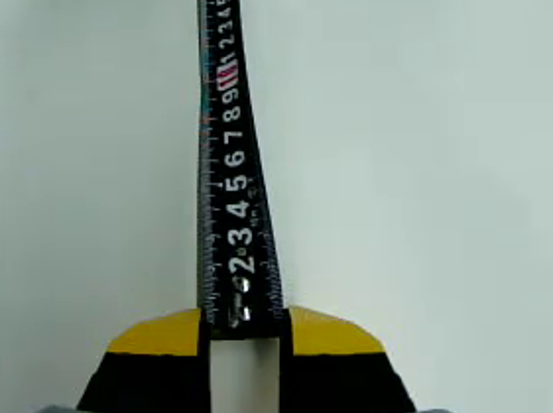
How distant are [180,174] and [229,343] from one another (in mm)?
65

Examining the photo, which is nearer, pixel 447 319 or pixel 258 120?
pixel 447 319

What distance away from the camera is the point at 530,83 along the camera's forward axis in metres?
0.185

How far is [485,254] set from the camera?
0.489ft

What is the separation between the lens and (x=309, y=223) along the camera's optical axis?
0.150 metres

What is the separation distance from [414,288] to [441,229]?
0.086ft

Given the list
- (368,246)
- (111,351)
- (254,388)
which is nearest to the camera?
(111,351)

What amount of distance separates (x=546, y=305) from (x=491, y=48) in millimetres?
136

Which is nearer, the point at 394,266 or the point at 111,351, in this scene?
the point at 111,351

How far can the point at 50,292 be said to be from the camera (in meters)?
0.132

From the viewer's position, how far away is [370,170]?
6.31 inches

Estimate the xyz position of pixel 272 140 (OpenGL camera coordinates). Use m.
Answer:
(-0.002, 0.026, -0.162)

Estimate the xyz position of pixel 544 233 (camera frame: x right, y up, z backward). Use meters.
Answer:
(0.114, -0.018, -0.153)

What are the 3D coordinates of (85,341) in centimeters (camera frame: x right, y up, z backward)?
(-6.3, -4.9, -12.8)

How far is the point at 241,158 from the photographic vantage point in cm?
14.7

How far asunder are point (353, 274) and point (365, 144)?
0.054 meters

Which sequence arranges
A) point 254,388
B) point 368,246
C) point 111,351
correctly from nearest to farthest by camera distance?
point 111,351
point 254,388
point 368,246

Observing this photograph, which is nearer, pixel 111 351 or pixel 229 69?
pixel 111 351

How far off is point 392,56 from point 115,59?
0.132m

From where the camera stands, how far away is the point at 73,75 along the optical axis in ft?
0.552

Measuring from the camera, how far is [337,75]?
177 millimetres

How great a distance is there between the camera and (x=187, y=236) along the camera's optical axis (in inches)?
5.71

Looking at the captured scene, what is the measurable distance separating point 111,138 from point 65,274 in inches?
2.29
